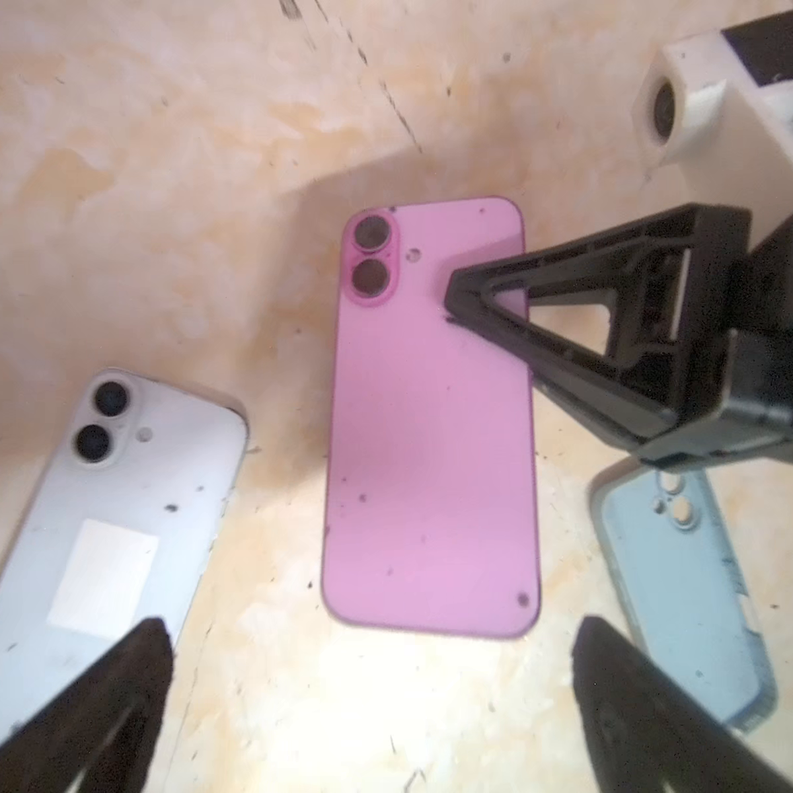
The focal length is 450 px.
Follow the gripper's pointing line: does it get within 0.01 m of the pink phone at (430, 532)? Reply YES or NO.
NO

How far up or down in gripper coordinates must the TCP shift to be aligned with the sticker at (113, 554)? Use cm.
down by 5.1 cm

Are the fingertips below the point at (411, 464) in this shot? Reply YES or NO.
YES

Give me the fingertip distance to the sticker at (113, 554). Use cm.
14.0 cm

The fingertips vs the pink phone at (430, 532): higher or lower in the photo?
lower

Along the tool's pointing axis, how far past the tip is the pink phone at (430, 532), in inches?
2.0 in

